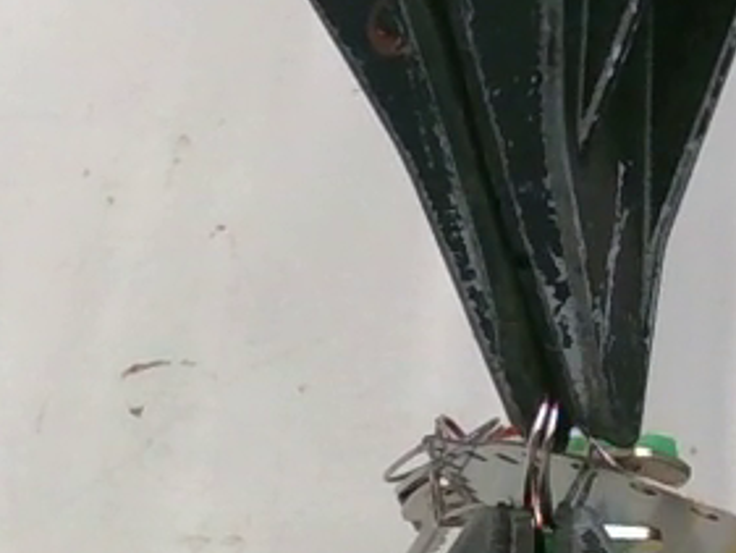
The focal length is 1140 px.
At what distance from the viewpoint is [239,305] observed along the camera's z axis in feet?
1.381

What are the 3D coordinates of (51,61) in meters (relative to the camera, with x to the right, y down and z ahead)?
(-0.123, -0.084, 0.490)

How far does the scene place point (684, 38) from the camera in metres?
0.163

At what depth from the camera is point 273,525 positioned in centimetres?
38.4

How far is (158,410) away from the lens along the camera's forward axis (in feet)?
1.362

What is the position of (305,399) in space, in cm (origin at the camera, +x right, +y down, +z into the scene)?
(-2.0, 4.3, 39.8)

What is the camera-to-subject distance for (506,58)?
12.9cm

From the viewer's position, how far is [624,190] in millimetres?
153

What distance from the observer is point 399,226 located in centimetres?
41.2

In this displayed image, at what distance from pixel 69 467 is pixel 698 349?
223 mm

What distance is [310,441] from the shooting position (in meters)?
0.392

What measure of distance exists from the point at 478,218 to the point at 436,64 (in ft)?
0.059

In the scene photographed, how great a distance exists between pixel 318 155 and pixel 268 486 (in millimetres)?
124

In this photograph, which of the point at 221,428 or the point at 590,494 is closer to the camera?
the point at 590,494

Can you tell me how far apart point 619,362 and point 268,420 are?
26.1cm

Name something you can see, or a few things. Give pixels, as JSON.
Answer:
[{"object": "green tag", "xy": [645, 444]}, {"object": "small metal ring", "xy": [543, 465]}]

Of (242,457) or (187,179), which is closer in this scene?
(242,457)

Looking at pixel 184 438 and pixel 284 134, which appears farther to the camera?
pixel 284 134
